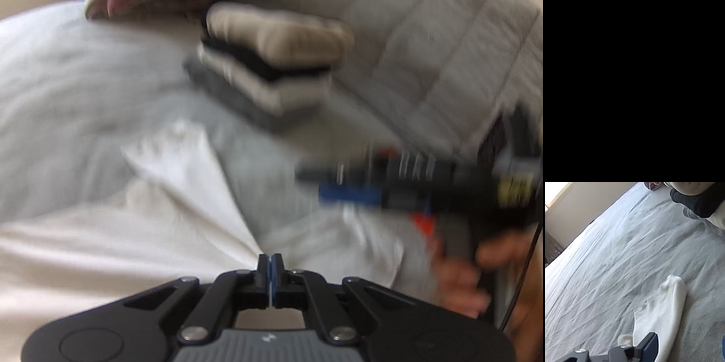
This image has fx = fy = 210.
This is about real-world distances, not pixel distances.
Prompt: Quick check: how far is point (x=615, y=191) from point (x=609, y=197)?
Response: 117 mm.

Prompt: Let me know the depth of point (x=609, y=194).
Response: 2550 mm.

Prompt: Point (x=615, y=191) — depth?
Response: 2523 mm.

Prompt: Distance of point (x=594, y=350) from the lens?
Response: 361 mm.

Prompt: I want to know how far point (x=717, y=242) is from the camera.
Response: 316 mm.

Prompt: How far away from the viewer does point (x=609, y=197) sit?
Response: 2568 mm.

